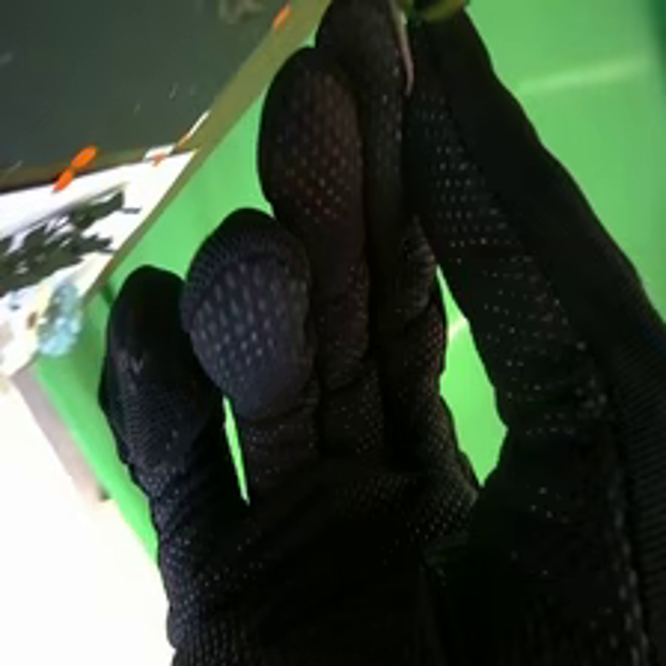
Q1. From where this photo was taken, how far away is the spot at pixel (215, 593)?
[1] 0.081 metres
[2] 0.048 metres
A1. 1

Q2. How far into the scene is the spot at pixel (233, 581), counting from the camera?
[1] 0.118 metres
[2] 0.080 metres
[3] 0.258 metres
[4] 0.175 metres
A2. 2

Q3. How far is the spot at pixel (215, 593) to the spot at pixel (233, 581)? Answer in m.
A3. 0.005 metres

